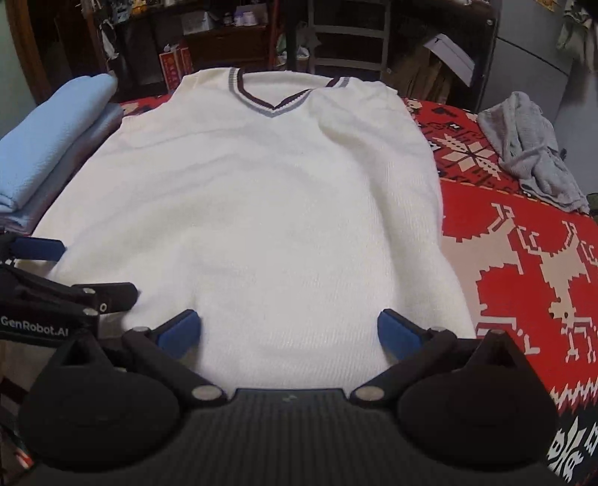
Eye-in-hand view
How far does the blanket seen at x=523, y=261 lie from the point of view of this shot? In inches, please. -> 6.7
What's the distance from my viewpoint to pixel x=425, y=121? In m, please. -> 0.314
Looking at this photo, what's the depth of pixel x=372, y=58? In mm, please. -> 1267
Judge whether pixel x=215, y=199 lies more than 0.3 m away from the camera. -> No
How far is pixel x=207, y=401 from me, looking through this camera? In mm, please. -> 54
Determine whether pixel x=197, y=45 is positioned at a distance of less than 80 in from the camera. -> Yes
